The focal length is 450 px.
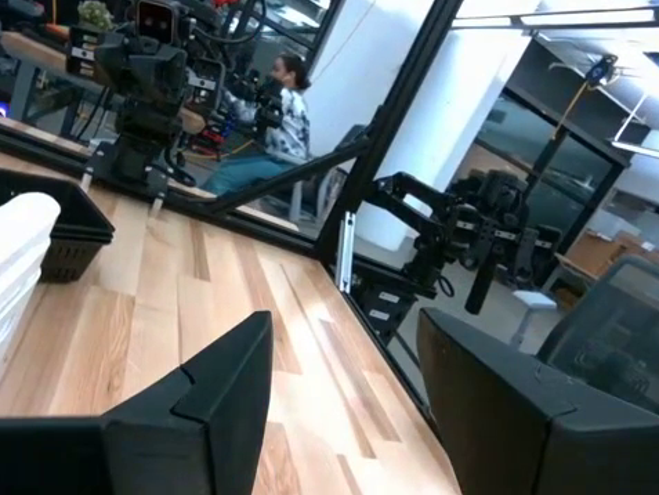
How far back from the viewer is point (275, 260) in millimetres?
742

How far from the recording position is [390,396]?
20.38 inches

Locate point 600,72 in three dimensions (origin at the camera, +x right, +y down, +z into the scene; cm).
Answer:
(259.5, -168.0, 444.8)

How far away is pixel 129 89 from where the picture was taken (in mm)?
506

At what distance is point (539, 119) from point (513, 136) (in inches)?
11.28

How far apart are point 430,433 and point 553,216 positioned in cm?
491.7

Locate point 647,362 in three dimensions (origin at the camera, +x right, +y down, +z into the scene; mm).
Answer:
(833, 304, 1214)

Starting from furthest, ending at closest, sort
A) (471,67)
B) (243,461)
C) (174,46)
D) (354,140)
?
(471,67)
(354,140)
(174,46)
(243,461)

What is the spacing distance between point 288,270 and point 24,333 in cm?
43.4

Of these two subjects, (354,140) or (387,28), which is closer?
(354,140)

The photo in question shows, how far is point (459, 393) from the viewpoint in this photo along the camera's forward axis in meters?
0.084

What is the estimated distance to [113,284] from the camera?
448mm

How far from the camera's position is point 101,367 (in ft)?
1.102

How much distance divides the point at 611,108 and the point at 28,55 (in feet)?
16.105

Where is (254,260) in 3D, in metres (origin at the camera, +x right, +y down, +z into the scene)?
(-0.118, 0.021, 0.697)

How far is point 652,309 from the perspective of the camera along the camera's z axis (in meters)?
1.293

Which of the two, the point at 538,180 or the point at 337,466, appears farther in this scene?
the point at 538,180

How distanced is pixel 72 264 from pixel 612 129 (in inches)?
209.08

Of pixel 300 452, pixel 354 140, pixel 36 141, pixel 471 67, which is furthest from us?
pixel 471 67

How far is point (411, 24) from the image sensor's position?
466.8 centimetres

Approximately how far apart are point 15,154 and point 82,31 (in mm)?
230

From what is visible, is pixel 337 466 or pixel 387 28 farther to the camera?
pixel 387 28

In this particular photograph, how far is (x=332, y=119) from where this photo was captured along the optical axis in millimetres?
4853
